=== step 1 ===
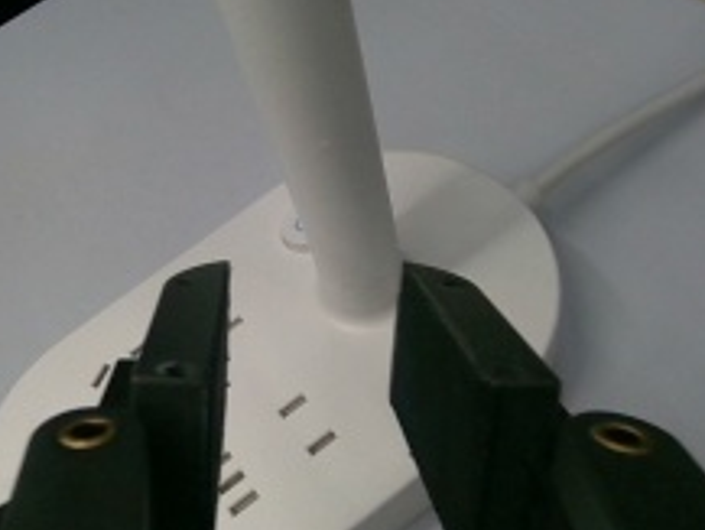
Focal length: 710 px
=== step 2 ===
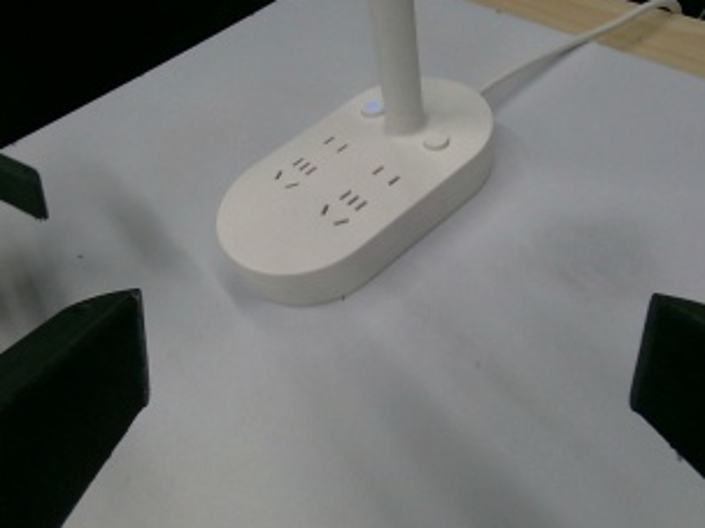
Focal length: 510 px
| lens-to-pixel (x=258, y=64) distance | 17.4 inches. |
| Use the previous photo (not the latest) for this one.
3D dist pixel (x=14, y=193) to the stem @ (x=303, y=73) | 8.5 inches. |
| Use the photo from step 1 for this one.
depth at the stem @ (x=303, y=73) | 4.9 inches. |
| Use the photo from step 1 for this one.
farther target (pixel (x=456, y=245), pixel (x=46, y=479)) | Pixel (x=456, y=245). |
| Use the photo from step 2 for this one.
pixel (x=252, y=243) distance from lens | 10.5 inches. |
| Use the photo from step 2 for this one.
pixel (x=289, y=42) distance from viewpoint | 17.8 inches. |
